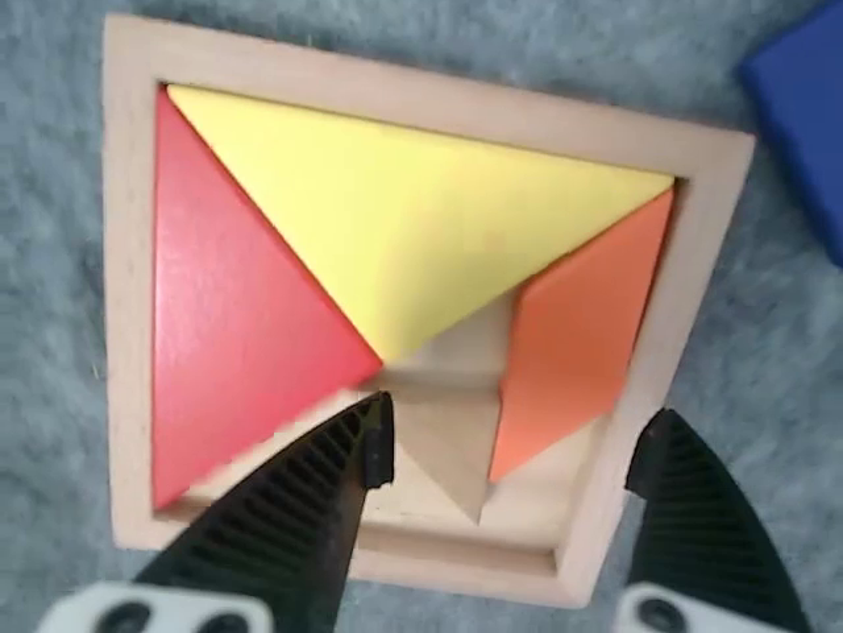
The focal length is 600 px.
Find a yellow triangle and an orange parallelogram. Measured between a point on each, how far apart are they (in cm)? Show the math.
Yellow triangle: pixel (407, 216), depth: about 12.2 cm
Orange parallelogram: pixel (573, 331), depth: about 13.0 cm
Offset in the image plane: about 4.3 cm
Depth offset = 13.0 - 12.2 = 0.8 cm
Total distance = sqrt(offset in the image plane^2 + depth offset^2) = sqrt(4.3^2 + 0.8^2) = 4.4 cm
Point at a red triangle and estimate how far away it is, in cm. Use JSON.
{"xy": [231, 309], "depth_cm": 13.1}
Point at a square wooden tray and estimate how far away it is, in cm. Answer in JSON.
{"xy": [129, 263], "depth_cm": 12.7}
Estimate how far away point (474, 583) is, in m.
0.157
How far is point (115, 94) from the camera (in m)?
0.115
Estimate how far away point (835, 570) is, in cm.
16.0
